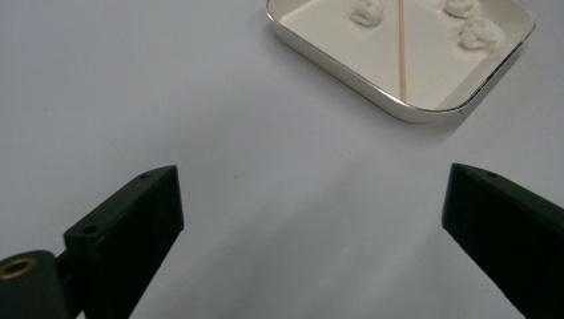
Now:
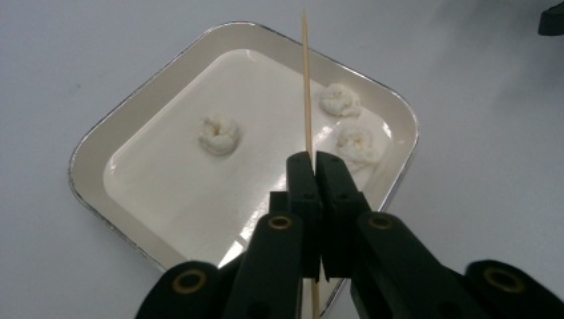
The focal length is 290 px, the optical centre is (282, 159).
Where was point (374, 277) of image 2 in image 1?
on the gripper
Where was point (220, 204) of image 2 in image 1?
[367, 54]
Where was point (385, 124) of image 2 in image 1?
[500, 28]
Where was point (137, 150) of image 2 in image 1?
[302, 16]
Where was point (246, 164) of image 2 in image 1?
[386, 35]
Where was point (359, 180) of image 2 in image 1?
[478, 56]
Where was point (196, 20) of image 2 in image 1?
out of view
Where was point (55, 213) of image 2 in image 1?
[243, 42]
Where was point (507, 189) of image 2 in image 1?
out of view
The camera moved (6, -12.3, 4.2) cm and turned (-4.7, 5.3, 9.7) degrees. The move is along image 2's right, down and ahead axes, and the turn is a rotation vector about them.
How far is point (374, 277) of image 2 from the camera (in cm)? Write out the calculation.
In image 1: it moves with the camera, so can't triangulate
Estimated depth ≈ 6.2 cm
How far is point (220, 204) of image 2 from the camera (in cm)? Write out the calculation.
In image 1: (367, 54)
Lens distortion: small
Without the rotation = (367, 54) rotated by (4.7, -5.3, -9.7) degrees = (320, 18)
Disparity in y = 18 - 204 = -186 px
Pixels from centre = 18 - 159 = -141 px
Depth = (focal length · move down - pixels from centre · move ahead) / disparity = (290 · (-12.3) - (-141) · 4.2) / (-186) = (-3567 - (-592.2)) / (-186) = -2974.8 / (-186) = 16.0 cm
